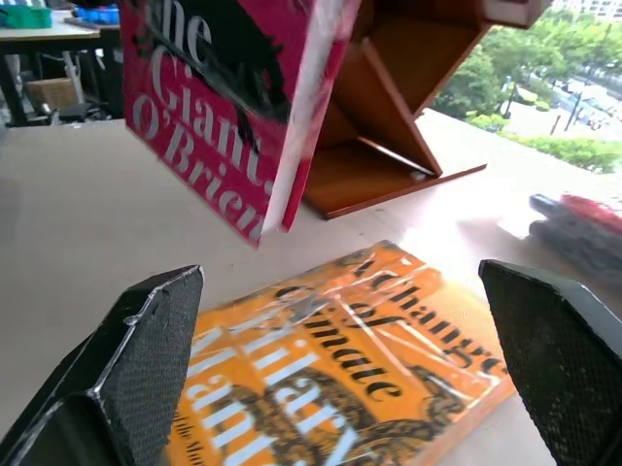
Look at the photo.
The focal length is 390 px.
- What distance separates pixel (555,337) from the camera? Measure in cm.
= 7.2
- in the picture how much farther away pixel (222,410) is than pixel (144,391)
Measure in cm.
= 12.4
- depth of pixel (481,176)
Measure in cm.
= 54.1
- How far away does pixel (430,156) sit from the point where this was shot? Measure in cm.
= 47.7
- Find the real distance, not the image one, between pixel (481,176) and pixel (144,391). Measure in cm.
= 55.9
